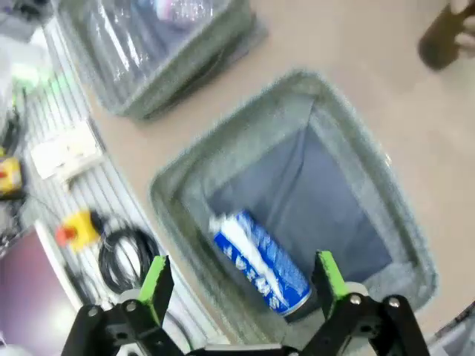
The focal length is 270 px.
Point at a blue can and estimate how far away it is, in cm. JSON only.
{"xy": [245, 241], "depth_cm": 28.5}
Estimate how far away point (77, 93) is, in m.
0.565
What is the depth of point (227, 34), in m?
0.264
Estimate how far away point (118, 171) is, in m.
0.541
